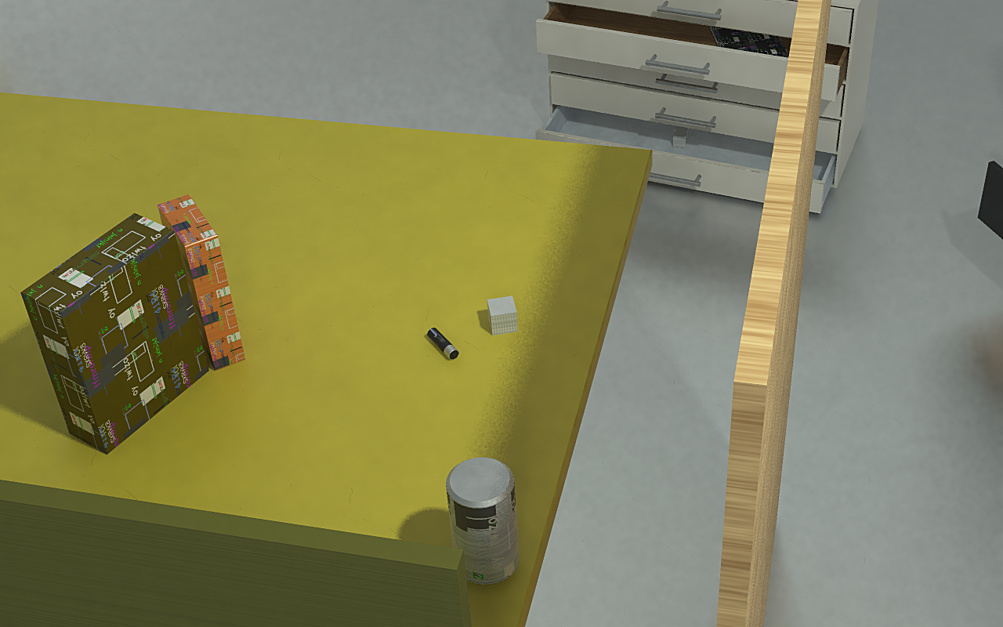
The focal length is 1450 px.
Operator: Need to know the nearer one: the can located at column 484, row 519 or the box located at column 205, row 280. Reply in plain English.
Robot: Comparing how far the can located at column 484, row 519 and the box located at column 205, row 280 are from the camera, the nearer is the can.
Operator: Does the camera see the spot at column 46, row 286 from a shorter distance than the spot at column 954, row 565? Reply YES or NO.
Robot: YES
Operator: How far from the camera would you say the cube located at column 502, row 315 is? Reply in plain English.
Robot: The camera depth at the cube located at column 502, row 315 is 1.72 m.
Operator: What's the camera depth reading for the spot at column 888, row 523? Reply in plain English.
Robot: Judging by eye, the spot at column 888, row 523 is 2.44 m from the camera.
